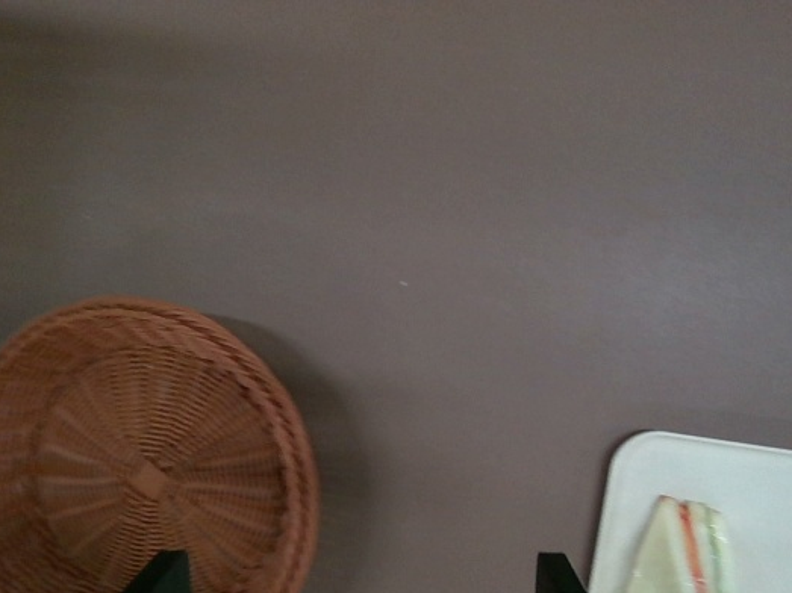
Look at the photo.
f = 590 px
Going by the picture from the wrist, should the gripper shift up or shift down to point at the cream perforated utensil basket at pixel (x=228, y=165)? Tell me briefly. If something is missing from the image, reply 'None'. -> None
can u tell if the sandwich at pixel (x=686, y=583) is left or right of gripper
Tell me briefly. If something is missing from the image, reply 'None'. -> Horizontally, the sandwich at pixel (x=686, y=583) is offset from the gripper to the right.
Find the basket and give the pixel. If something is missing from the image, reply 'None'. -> (x=121, y=469)
